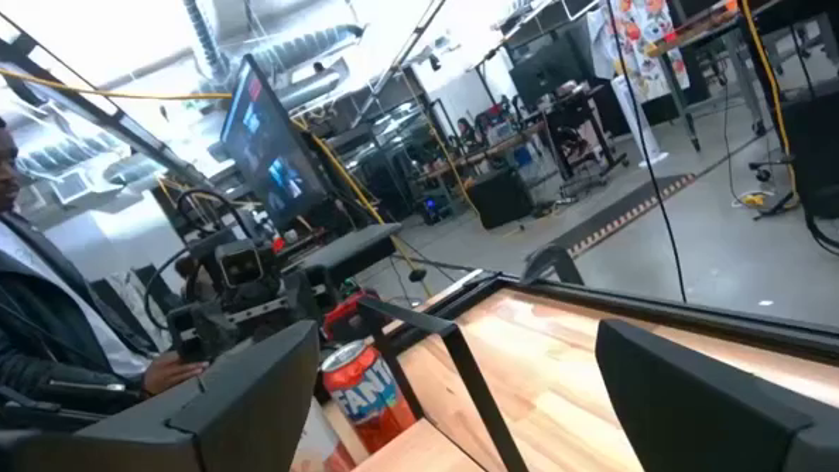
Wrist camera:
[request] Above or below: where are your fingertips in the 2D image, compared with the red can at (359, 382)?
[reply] above
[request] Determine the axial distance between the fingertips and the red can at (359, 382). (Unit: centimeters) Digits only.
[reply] 28.8
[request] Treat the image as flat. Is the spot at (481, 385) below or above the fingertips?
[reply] below
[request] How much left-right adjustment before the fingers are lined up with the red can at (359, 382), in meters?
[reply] left by 0.072
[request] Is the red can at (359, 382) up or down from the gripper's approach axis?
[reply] down
